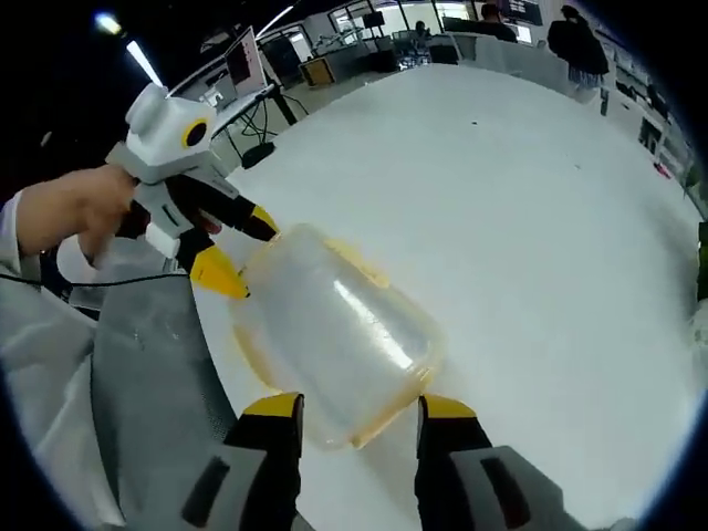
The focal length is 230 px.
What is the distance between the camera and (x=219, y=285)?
0.504 ft

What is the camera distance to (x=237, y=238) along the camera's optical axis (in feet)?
1.191

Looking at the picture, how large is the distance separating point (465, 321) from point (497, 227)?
117 mm

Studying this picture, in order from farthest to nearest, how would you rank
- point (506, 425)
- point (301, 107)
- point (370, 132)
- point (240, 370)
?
point (301, 107), point (370, 132), point (240, 370), point (506, 425)

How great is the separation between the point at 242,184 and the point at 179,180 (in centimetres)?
34.8

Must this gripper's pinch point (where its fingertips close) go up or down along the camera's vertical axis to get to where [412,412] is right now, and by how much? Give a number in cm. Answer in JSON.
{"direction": "down", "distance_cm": 5.4}

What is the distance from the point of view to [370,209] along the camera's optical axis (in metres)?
0.288

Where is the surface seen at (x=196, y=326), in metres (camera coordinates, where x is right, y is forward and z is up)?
(-0.261, 0.314, -0.075)

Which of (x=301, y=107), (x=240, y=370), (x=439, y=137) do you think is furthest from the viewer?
(x=301, y=107)

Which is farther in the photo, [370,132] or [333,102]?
[333,102]

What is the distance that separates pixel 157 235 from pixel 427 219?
0.873 feet

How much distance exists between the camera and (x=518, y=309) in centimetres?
17.6

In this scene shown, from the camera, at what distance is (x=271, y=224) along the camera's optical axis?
0.223 m

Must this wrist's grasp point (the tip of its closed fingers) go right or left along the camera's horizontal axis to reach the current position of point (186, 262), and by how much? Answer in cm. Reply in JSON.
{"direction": "left", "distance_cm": 13.6}

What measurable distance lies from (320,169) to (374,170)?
0.108 metres

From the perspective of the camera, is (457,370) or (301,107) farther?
(301,107)

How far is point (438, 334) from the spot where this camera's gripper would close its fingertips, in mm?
91

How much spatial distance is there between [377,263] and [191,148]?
220 millimetres

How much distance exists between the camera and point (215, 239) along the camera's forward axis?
1.287 feet

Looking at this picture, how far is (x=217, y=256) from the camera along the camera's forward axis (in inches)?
5.93

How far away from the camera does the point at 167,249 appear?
13.2 centimetres

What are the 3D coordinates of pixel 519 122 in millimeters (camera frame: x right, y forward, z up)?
(329, 296, 319)

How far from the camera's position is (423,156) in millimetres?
310

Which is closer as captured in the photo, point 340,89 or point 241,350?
point 241,350

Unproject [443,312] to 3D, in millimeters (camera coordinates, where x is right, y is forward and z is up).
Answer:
(80, 201, -29)

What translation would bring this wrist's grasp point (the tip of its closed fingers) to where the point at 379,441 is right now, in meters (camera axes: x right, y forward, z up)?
(0.010, 0.037, -0.082)

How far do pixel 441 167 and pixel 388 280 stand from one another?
0.192m
